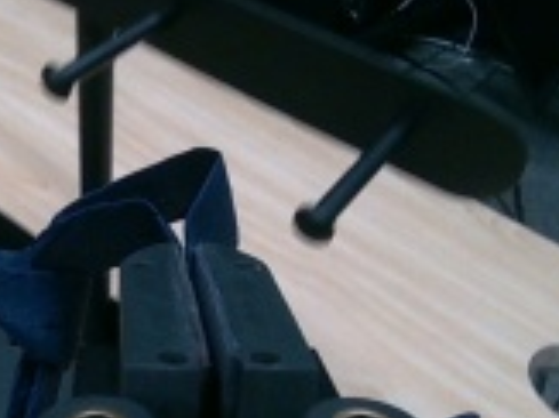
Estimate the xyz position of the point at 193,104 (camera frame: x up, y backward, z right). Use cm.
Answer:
(6.8, -49.6, -5.8)

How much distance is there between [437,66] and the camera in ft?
6.116

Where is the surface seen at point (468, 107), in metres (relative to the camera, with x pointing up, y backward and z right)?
(0.020, -0.165, 0.037)

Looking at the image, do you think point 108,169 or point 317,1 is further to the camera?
point 317,1

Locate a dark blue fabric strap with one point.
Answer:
(121, 238)

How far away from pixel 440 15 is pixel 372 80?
1803 millimetres

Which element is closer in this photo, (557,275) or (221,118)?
(557,275)

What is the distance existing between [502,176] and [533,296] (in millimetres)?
258

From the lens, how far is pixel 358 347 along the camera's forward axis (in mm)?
360

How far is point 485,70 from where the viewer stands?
6.180 ft

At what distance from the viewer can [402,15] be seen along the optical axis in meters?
1.808

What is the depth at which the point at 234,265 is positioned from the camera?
0.332ft

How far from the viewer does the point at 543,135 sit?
1.752m

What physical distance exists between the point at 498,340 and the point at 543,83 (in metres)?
1.268

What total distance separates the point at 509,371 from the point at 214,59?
24.0 cm

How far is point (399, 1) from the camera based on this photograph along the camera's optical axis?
1829 millimetres

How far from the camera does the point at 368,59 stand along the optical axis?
0.564 ft

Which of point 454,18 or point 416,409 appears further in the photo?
point 454,18
